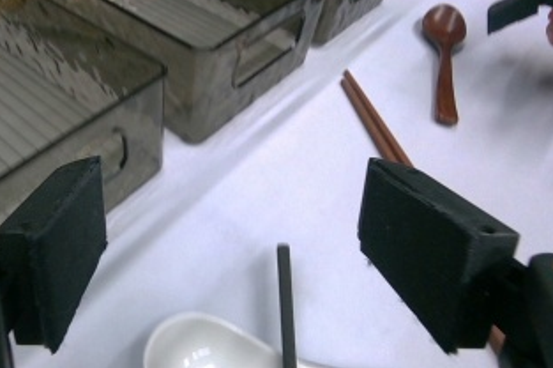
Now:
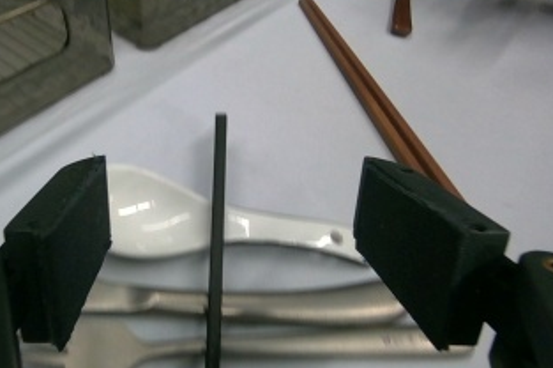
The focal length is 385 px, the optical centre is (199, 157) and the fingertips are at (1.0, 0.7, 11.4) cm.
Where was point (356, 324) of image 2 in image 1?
out of view
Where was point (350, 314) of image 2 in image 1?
out of view
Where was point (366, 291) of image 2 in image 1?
out of view
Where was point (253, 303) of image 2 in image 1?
out of view
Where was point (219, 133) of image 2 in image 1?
[283, 269]
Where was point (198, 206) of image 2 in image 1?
[267, 356]
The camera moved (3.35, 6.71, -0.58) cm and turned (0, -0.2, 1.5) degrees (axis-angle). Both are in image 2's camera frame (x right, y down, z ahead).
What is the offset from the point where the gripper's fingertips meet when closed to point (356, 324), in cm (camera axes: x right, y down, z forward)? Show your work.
Same point in image 1: out of view, so can't triangulate
Estimated depth ≈ 15.0 cm
Right of the camera = (x - centre x) · depth / focal length = (356 - 199) · 15.0 / 385 = 6.1 cm
Down from the camera = (y - centre y) · depth / focal length = (324 - 157) · 15.0 / 385 = 6.5 cm
Offset = (right, down, depth) - fingertips = (6.1, 6.5, 15.0) - (1.0, 0.7, 11.4) = (5.1, 5.8, 3.6) cm
Would closing now pinch that exact spot? no
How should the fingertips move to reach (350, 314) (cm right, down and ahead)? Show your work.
Same point in image 1: out of view, so can't triangulate
Estimated depth ≈ 15.3 cm
Right of the camera = (x - centre x) · depth / focal length = (350 - 199) · 15.3 / 385 = 6.0 cm
Down from the camera = (y - centre y) · depth / focal length = (314 - 157) · 15.3 / 385 = 6.2 cm
Offset = (right, down, depth) - fingertips = (6.0, 6.2, 15.3) - (1.0, 0.7, 11.4) = (5.0, 5.5, 3.9) cm
Would closing now pinch that exact spot? no
